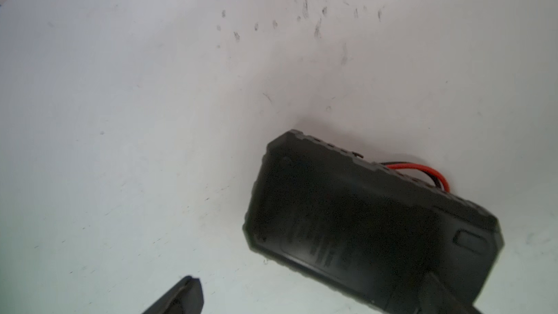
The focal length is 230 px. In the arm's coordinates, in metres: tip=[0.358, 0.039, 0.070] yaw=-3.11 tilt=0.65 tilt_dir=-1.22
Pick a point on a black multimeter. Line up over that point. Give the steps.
Black multimeter: pixel (352, 223)
Going straight down, the gripper lands at: (322, 267)
Error right in the picture ≈ 0.017 m
Error up in the picture ≈ 0.022 m
Picture right, in the arm's axes = (cos(yaw), sin(yaw)) = (cos(-3.11), sin(-3.11)) = (-1.000, -0.032)
Picture up, in the arm's axes = (-sin(yaw), cos(yaw)) = (0.032, -1.000)
Move = error right · picture right + error up · picture up = 0.017 · (-1.000, -0.032) + 0.022 · (0.032, -1.000) = (-0.016, -0.023) m
New position = tip + move = (0.358, 0.039) + (-0.016, -0.023) = (0.342, 0.016) m
Distance to move = √((-0.016)² + (-0.023)²) = 0.028 m
Lined up to begin with (within 0.02 m)? 0.028 ≥ 0.02, so no
